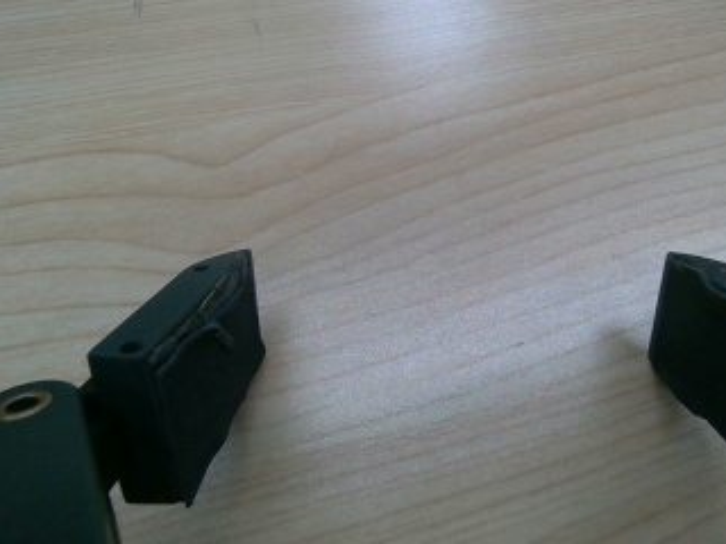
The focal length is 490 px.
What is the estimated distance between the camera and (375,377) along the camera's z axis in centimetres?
9.9

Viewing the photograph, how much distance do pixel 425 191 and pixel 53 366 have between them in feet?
0.290

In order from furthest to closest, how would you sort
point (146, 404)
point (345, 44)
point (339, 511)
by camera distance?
point (345, 44) → point (339, 511) → point (146, 404)

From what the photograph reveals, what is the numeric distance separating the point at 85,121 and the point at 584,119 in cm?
13.3

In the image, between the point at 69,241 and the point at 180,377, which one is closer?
the point at 180,377

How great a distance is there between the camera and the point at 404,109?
13.1 cm

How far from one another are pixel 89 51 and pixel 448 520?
0.157 metres

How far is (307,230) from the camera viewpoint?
0.116m

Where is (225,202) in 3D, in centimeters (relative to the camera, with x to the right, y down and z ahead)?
(-3.3, -1.7, 12.1)

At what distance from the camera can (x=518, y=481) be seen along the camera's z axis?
0.288 ft

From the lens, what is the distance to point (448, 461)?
90 millimetres

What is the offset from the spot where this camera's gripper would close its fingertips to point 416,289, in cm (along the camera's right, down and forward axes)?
(-0.8, -0.3, -0.4)

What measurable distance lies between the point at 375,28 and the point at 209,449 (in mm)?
125

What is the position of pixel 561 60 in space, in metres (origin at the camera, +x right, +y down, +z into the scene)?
(0.057, -0.061, 0.135)

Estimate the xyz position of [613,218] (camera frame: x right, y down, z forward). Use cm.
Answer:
(5.9, -1.3, 11.1)

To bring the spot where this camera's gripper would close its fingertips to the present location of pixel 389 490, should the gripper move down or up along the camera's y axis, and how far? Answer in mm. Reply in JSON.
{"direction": "down", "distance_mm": 33}

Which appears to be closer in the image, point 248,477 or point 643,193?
point 248,477

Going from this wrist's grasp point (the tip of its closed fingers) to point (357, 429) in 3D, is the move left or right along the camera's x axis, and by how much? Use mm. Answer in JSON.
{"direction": "left", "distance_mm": 21}

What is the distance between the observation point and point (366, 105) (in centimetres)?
13.2

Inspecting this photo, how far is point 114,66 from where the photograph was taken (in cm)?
14.6

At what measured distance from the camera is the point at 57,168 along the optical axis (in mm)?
130

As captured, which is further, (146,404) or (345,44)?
(345,44)

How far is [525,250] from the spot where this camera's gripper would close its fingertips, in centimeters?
2.0

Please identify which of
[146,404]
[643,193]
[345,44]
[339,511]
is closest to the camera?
[146,404]

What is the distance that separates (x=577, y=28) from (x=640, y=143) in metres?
0.046

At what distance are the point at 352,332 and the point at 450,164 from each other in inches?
1.95

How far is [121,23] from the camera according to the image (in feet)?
0.506
